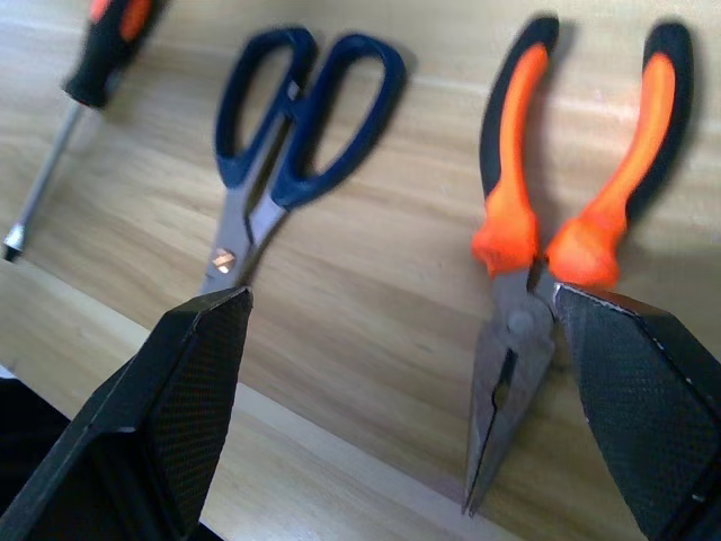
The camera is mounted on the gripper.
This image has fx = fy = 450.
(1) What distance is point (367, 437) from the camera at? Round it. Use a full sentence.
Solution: As far as I can tell, point (367, 437) is 16 cm from the camera.
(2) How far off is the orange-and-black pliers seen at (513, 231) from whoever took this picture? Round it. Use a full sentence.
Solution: The picture puts the orange-and-black pliers seen at (513, 231) at a depth of 14 cm.
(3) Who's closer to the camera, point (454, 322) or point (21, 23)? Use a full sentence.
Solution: Between point (454, 322) and point (21, 23), the one closer to the camera is point (454, 322).
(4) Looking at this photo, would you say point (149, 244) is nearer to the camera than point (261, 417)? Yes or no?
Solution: no
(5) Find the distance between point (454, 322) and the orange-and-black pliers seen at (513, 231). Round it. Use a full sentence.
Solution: The estimated distance from the orange-and-black pliers seen at (513, 231) to point (454, 322) is 4 cm.
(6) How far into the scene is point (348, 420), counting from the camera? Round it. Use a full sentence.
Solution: In camera coordinates, point (348, 420) has a depth of 16 cm.
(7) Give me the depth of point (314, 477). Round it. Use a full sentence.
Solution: Point (314, 477) lies at roughly 16 cm from the camera.
